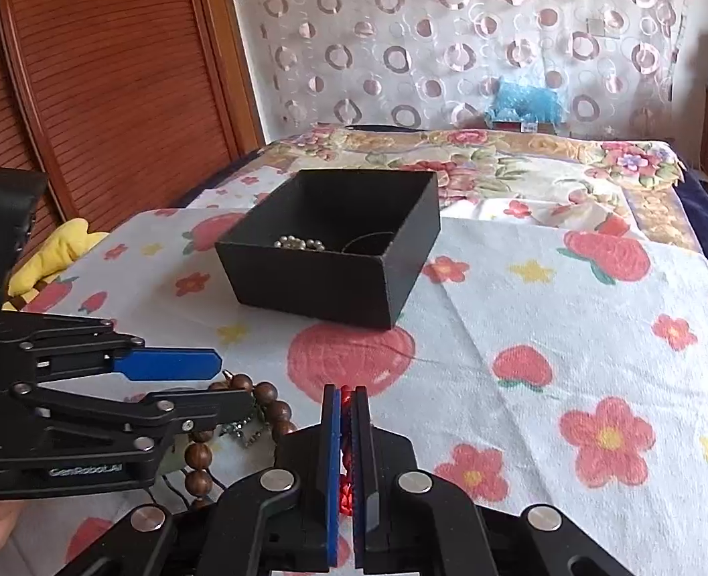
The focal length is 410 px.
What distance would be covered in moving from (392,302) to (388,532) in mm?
187

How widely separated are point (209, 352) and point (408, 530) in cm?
17.0

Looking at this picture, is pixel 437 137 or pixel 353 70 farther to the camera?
pixel 353 70

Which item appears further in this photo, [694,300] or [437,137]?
[437,137]

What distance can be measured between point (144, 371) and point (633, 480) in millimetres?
252

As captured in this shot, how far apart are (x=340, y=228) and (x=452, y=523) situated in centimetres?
31.5

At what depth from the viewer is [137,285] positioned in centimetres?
36.5

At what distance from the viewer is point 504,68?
5.654 feet

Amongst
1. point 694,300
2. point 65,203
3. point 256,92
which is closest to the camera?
point 694,300

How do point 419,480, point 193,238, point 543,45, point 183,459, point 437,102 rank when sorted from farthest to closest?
point 437,102
point 543,45
point 193,238
point 183,459
point 419,480

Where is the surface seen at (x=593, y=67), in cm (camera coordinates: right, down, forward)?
(113.7, -104.8, 151.2)

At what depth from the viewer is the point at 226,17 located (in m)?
1.87

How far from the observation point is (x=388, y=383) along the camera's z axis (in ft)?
0.75

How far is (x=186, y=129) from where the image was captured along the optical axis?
1.18 metres

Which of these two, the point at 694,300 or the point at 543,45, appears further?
the point at 543,45

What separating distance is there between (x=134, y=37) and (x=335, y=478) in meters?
1.29

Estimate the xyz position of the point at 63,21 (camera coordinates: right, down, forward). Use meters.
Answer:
(-0.720, -0.675, 0.677)

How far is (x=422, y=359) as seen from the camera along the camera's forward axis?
0.24 metres

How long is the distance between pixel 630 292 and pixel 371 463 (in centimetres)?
25.8

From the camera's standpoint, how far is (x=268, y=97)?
7.326 ft

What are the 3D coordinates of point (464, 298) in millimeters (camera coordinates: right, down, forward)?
(76, 7, 276)

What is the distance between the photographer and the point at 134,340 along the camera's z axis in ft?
0.63

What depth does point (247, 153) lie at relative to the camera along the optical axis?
57.44 inches
